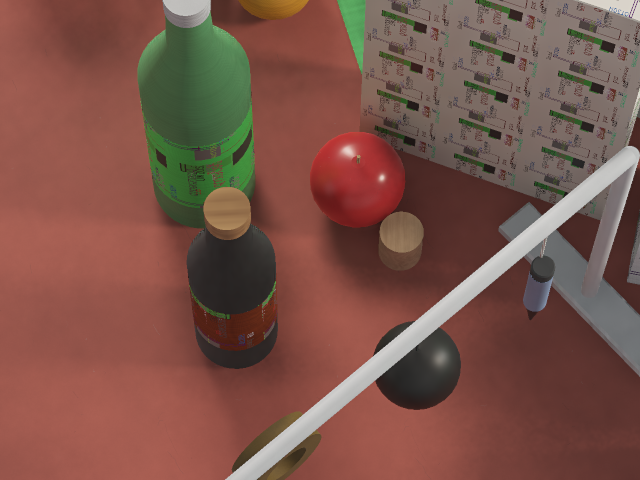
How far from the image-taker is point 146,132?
1726mm

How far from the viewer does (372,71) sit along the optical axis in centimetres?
174.5

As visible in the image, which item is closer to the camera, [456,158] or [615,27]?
[615,27]

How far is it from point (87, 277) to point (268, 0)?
0.246m

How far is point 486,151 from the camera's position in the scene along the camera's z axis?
179.5 cm

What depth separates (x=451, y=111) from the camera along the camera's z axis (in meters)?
1.756

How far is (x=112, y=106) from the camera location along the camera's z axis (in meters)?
1.864

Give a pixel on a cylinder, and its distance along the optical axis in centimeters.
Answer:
(400, 241), 178.5 centimeters

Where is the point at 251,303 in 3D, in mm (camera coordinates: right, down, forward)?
(-46, 43, 1671)

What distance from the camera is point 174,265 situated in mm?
1817

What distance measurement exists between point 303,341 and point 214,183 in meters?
0.137

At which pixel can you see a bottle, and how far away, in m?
(196, 111), 1.646 m

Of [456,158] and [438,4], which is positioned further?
[456,158]

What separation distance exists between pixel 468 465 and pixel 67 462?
0.934ft

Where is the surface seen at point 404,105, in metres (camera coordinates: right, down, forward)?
(0.060, -0.096, 1.776)

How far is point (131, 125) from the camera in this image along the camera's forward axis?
185.8 cm

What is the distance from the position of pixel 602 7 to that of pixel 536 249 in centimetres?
31.0

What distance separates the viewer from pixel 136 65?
1877 millimetres
